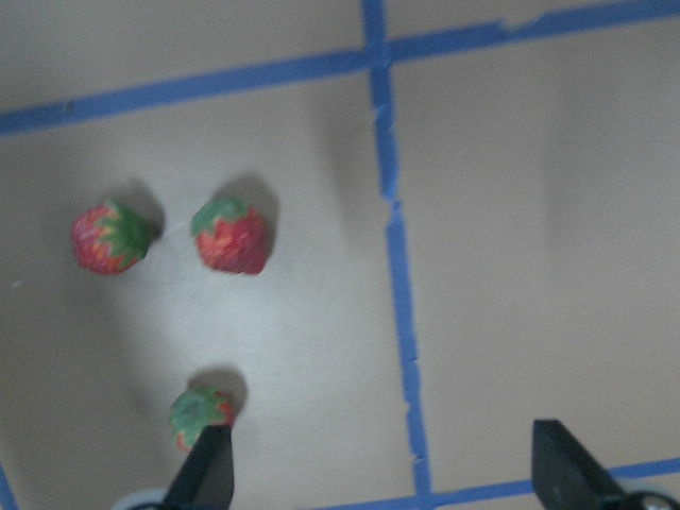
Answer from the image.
Tell me the distance from the viewpoint to the spot at pixel x=468, y=228. Roughly is fine. Say it as you would aloud.
Answer:
nine inches
In terms of depth, which comes first from the camera: the spot at pixel x=74, y=96 or the spot at pixel x=652, y=480?
Answer:
the spot at pixel x=74, y=96
Next: the spot at pixel x=146, y=109 or the spot at pixel x=165, y=390, which is closer to the camera?
Answer:
the spot at pixel x=146, y=109
Range to the spot at pixel x=473, y=17? Roughly is fine. Say it as you would aloud.
Answer:
eight inches
Let me know the depth of the spot at pixel x=282, y=432. Roughly is fine. Say it as you would aloud.
Answer:
eleven inches
In three-dimensional space, how far apart are the spot at pixel x=468, y=228 and the spot at pixel x=652, y=480? Roughly is fine. Say it as you would aloud.
Answer:
seven inches
